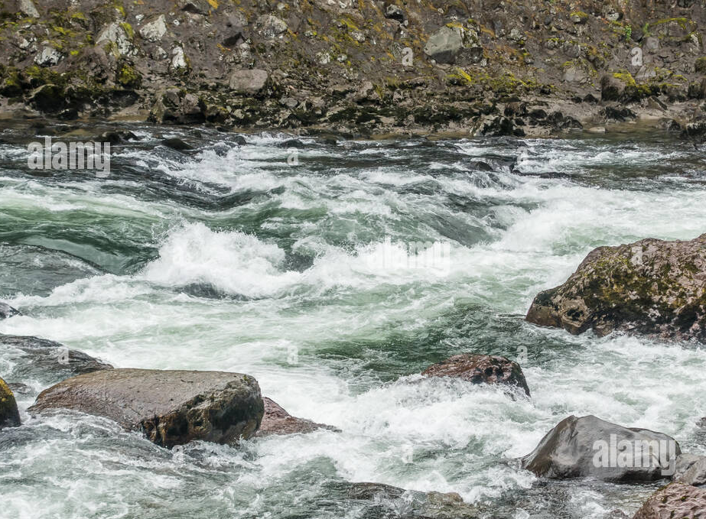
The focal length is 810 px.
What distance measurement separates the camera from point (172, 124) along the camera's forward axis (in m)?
24.6

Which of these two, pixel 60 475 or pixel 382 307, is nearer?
pixel 60 475

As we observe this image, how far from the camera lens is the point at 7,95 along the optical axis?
24981 millimetres

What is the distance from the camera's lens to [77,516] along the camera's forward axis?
656 cm

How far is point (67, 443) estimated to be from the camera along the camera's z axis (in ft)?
25.2

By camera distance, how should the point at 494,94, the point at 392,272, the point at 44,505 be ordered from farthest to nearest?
the point at 494,94 → the point at 392,272 → the point at 44,505

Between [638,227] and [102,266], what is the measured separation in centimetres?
998

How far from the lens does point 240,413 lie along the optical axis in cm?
808

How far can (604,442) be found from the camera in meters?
7.21

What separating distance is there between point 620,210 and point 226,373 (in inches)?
453

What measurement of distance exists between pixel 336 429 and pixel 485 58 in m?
25.6

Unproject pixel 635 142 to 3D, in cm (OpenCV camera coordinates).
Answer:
(897, -373, 2551)

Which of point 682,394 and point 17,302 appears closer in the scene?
point 682,394

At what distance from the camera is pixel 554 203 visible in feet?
58.0

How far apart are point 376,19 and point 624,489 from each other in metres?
26.7

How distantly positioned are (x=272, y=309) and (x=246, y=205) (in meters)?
5.24

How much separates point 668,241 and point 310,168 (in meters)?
11.1

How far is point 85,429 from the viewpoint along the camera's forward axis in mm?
7947

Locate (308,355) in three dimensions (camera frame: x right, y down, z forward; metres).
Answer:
(-0.57, 1.24, 10.48)

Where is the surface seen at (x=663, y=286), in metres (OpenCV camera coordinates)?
(4.07, 0.35, 10.44)

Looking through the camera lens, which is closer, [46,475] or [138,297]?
[46,475]

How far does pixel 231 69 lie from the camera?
2782 cm

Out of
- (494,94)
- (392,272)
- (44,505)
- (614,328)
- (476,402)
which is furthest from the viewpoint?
(494,94)
